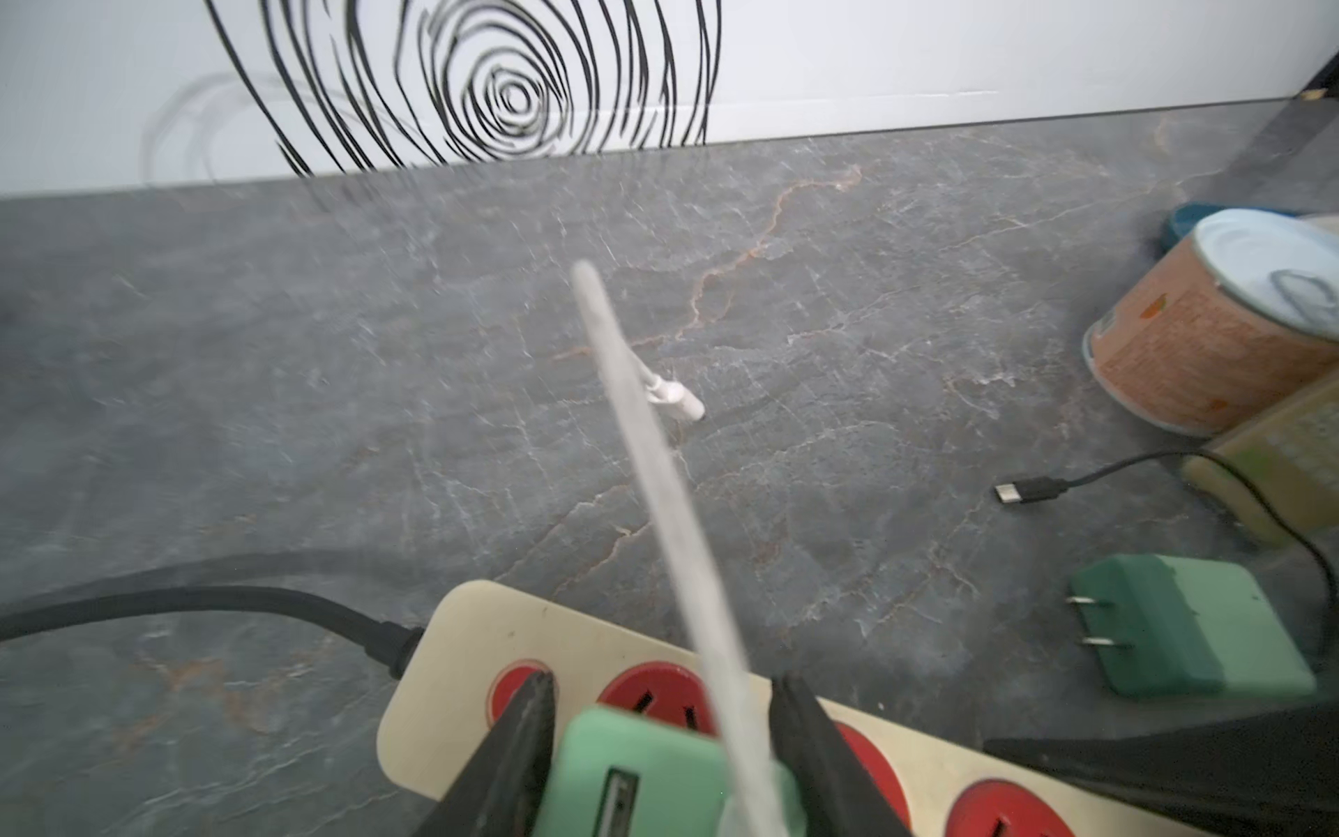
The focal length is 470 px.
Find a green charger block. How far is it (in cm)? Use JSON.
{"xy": [1188, 617], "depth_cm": 15.1}
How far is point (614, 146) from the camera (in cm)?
37.1
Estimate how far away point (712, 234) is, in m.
0.288
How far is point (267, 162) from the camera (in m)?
0.329
